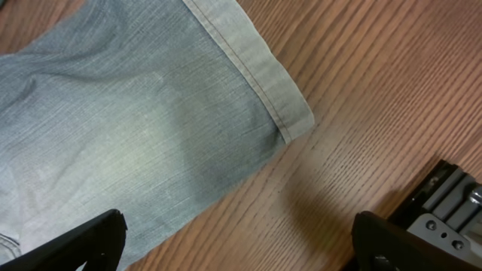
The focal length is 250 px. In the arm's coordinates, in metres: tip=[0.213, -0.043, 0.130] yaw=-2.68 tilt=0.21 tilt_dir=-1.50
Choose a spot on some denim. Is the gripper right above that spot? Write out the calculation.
Denim: at (153, 104)
Where the gripper would land: (227, 137)
Gap right in the picture ≈ -0.067 m
Gap up in the picture ≈ 0.032 m
Picture right, in the arm's axes = (cos(yaw), sin(yaw)) = (cos(-2.68), sin(-2.68)) = (-0.895, -0.445)
Picture up, in the arm's axes = (-sin(yaw), cos(yaw)) = (0.445, -0.895)
Move = gap right * picture right + gap up * picture up = -0.067 * (-0.895, -0.445) + 0.032 * (0.445, -0.895) = (0.074, 0.001) m
Target = tip + move = (0.213, -0.043) + (0.074, 0.001) = (0.287, -0.042) m
Distance to move = sqrt(0.074^2 + 0.001^2) = 0.074 m
Lined up (within 0.02 m)? 0.074 >= 0.02, so no
